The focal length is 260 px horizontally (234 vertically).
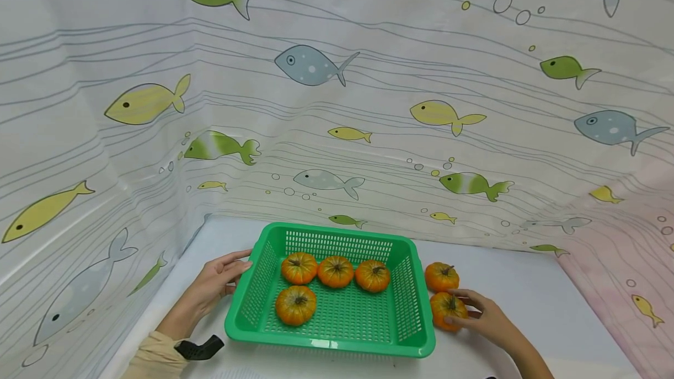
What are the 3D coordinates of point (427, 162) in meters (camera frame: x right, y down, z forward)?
(0.204, -0.067, 0.579)

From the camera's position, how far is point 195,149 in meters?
0.52

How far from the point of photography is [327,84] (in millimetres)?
478

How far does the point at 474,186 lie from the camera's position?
0.61 meters

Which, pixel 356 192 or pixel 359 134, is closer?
pixel 359 134

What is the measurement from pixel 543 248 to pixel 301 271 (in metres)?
0.71

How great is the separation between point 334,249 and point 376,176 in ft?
0.72

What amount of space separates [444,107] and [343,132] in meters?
0.20

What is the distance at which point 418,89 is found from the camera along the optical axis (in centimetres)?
47.9

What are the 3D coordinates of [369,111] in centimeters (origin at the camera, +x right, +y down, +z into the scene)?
(6.5, -17.0, 50.6)

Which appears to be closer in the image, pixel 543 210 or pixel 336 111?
pixel 336 111

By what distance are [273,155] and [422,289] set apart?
0.43 m

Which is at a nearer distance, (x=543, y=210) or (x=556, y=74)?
(x=556, y=74)

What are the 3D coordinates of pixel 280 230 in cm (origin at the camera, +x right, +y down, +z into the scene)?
(-12.9, 10.4, 59.7)

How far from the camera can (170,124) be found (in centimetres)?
39.2

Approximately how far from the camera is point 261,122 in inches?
20.16

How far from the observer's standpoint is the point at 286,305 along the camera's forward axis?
1.608ft

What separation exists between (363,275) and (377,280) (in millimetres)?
32

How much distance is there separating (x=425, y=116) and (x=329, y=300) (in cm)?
47.0

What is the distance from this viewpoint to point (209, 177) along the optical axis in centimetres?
59.1

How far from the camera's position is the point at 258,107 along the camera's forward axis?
49.1 centimetres
